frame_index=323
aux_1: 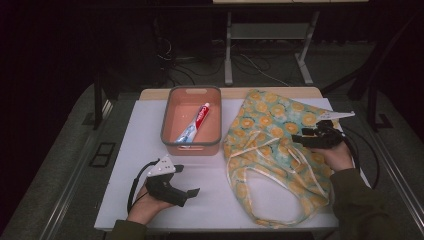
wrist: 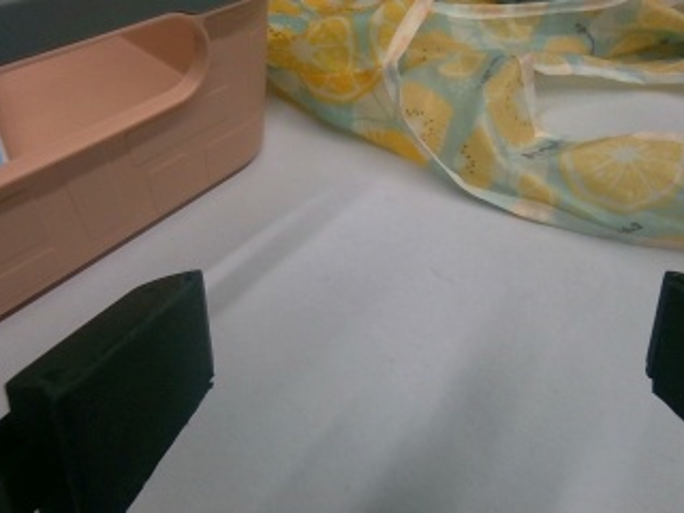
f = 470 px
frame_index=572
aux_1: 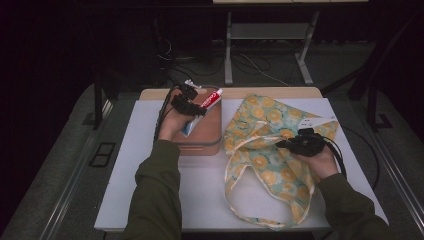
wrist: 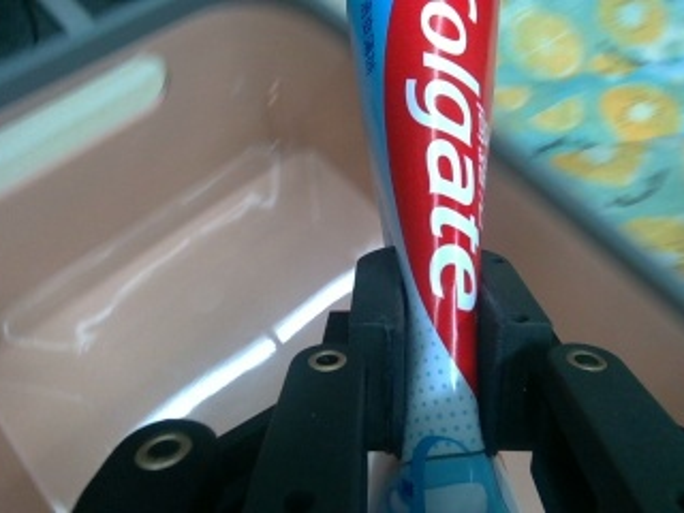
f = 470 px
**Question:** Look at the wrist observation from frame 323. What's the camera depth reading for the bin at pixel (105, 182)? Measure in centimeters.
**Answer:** It's 15.4 centimeters away.

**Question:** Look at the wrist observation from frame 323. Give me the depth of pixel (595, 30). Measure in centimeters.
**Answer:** I'd say 28.9 centimeters.

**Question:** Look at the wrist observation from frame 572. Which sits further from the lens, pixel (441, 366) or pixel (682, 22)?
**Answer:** That's pixel (682, 22).

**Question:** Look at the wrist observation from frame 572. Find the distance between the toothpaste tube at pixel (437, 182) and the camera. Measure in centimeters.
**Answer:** That's 8.3 centimeters.

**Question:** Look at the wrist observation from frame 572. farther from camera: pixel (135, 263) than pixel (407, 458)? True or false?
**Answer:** true

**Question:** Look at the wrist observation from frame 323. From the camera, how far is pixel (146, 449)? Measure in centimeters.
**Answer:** 7.3 centimeters or so.

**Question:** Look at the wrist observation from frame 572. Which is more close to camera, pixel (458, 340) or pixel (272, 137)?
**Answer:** Pixel (458, 340) is closer to the camera.

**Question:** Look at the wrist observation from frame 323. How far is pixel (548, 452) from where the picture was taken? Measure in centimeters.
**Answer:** About 14.2 centimeters.

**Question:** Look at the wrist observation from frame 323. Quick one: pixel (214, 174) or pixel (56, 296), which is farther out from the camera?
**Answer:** That would be pixel (214, 174).

